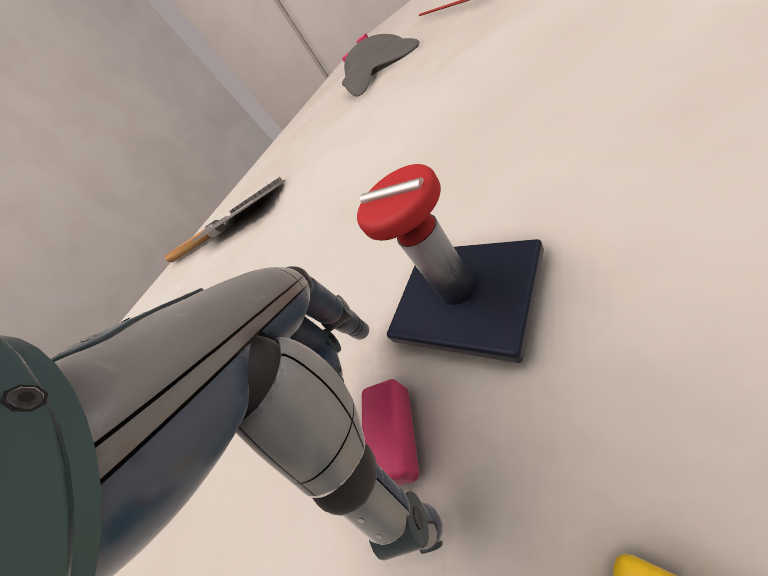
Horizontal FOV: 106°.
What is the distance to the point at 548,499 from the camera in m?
0.121

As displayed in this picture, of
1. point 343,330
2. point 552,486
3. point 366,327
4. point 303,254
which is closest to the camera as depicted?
point 552,486

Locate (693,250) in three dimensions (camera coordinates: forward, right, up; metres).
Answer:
(0.143, 0.152, 0.018)

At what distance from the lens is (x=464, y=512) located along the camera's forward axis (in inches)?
5.30

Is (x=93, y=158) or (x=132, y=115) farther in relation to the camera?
(x=132, y=115)

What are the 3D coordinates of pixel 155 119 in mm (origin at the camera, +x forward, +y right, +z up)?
(2330, -1825, 1346)

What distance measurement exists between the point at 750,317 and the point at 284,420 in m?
0.182

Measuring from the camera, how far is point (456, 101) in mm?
397

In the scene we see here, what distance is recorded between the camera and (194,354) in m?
0.061

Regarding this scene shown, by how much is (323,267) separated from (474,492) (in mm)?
260

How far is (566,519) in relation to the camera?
0.115 meters

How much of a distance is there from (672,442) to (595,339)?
0.156ft

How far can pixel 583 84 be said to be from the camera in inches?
10.45

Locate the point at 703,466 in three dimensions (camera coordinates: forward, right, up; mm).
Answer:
(104, 114, -64)

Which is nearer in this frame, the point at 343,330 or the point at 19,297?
the point at 343,330

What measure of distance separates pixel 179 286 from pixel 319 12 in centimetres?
172.5

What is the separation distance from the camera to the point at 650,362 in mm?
128

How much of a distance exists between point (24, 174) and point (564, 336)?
299.0 cm

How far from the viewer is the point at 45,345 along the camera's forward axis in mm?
1909

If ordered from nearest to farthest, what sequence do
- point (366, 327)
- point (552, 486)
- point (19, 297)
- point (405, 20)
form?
point (552, 486) < point (366, 327) < point (405, 20) < point (19, 297)

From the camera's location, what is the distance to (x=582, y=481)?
119mm

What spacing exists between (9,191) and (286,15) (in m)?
1.994

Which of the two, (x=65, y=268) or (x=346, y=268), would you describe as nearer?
(x=346, y=268)
